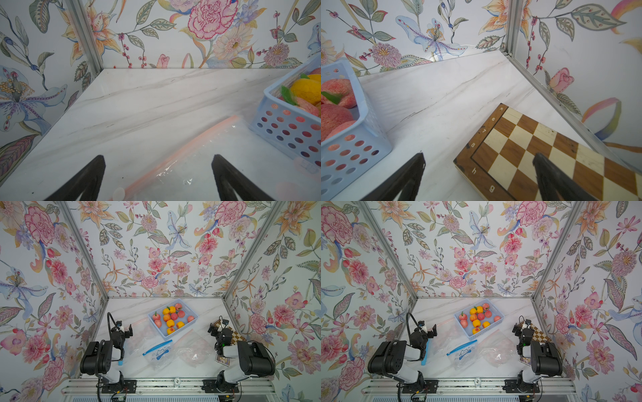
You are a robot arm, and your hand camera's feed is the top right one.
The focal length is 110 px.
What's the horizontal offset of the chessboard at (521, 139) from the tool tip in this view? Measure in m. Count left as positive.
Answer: -0.060
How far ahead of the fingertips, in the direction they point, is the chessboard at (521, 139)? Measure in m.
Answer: 0.055
